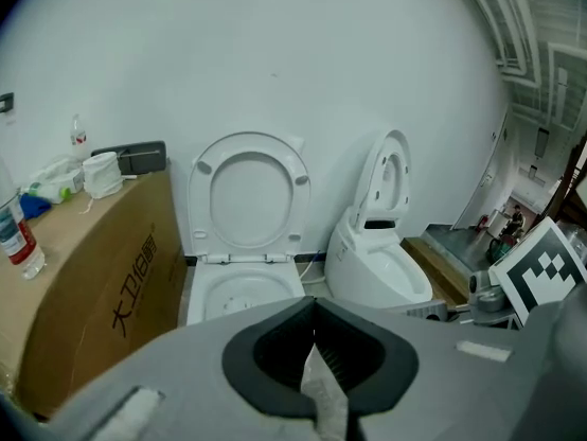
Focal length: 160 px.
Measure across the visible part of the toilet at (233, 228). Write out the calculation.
Physical size ~ 34.9 cm
Edge pixels: (189, 228), (303, 229)
Size in the image = sqrt((303 - 189)**2 + (229 - 228)**2) = 114 px
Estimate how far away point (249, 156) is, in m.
0.386
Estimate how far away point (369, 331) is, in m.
0.063
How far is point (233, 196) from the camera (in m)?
0.422
